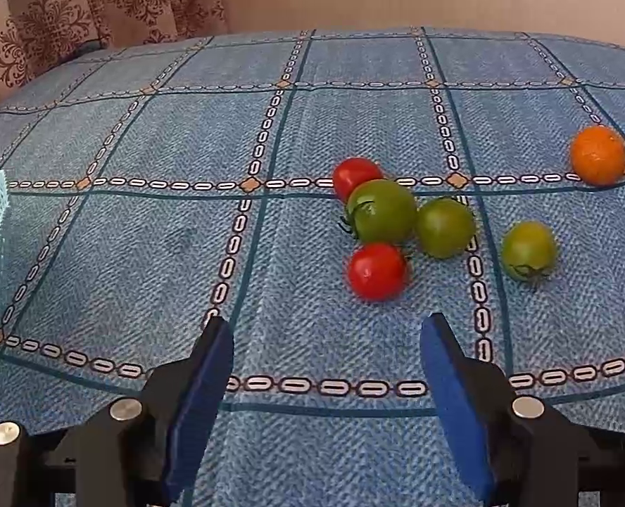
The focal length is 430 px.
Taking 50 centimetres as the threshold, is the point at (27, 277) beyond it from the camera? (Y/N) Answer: N
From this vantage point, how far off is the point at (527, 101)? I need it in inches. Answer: That's 11.7 inches.
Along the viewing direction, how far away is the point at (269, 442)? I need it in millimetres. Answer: Around 159 millimetres.
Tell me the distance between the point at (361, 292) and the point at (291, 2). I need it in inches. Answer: Roughly 39.8 inches in a straight line.
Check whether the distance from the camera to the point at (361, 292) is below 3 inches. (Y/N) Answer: N
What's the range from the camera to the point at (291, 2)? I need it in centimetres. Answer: It's about 96.5 centimetres away.
